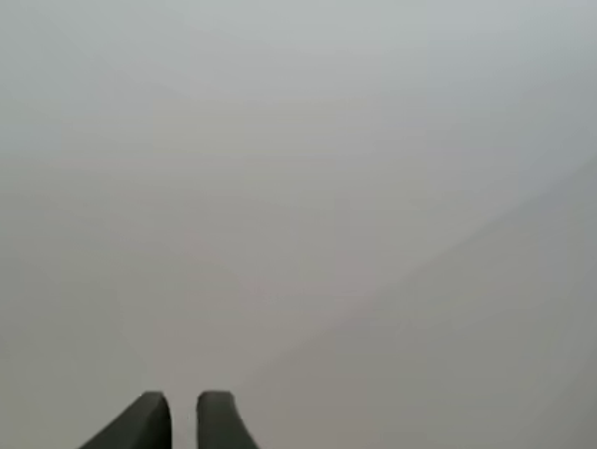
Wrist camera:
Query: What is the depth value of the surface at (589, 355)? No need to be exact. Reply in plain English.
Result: The camera sees the surface at (589, 355) at a depth of 45 cm.
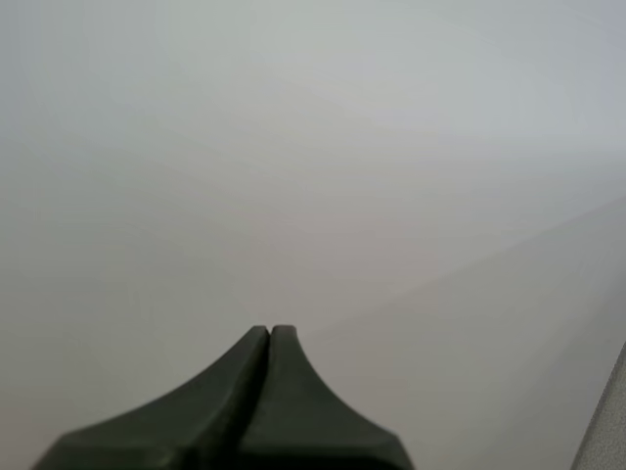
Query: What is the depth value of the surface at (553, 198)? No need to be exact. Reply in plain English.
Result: The camera sees the surface at (553, 198) at a depth of 39 cm.
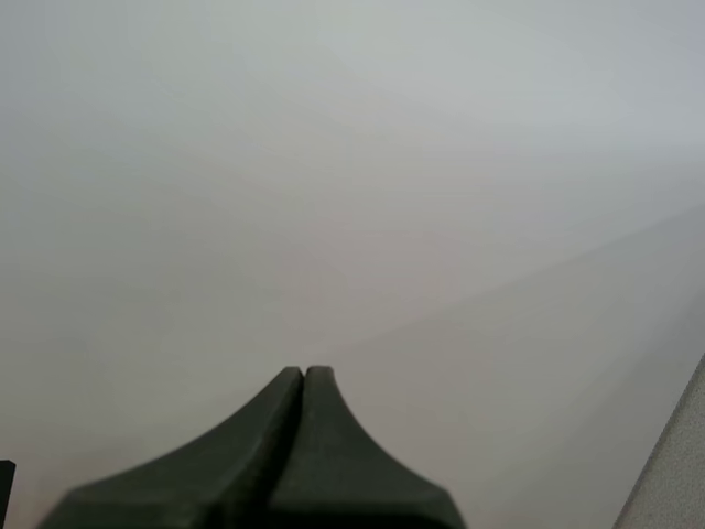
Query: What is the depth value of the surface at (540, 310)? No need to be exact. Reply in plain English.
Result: The camera sees the surface at (540, 310) at a depth of 42 cm.
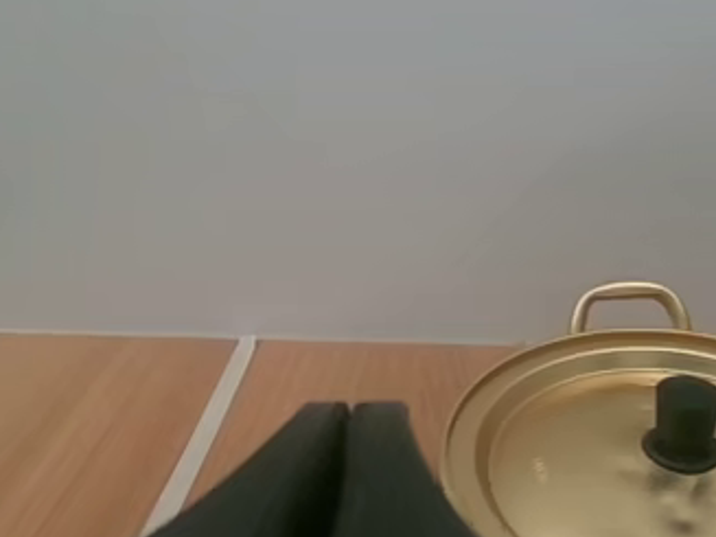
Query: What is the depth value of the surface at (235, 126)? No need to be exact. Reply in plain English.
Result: The camera sees the surface at (235, 126) at a depth of 48 cm.
